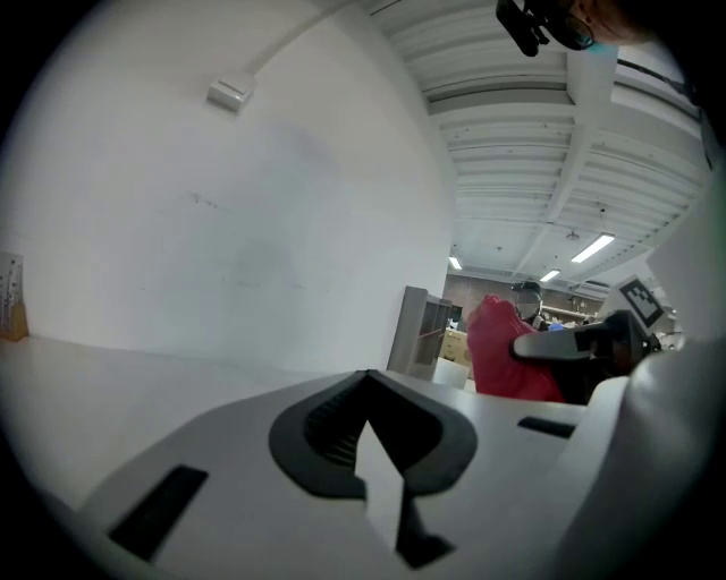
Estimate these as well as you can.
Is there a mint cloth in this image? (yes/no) no
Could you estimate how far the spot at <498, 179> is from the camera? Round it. 142 centimeters
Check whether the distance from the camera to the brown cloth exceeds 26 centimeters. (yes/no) not found
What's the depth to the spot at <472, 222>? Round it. 245 centimeters
